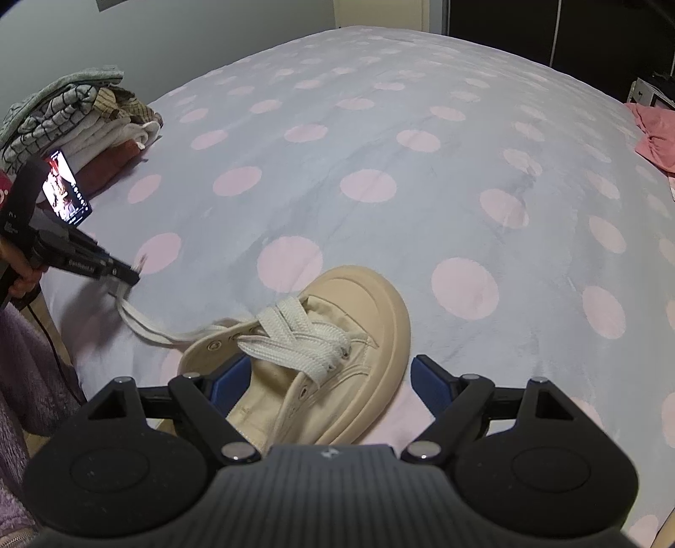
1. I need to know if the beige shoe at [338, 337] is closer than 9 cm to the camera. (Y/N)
N
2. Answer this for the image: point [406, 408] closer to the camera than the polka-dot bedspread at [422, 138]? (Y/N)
Y
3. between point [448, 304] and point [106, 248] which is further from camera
point [106, 248]
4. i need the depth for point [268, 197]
approx. 39.7 cm
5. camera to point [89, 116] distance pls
approx. 38.8 cm
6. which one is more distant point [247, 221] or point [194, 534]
point [247, 221]
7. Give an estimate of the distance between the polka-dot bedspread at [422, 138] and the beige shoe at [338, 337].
approx. 40.3 cm
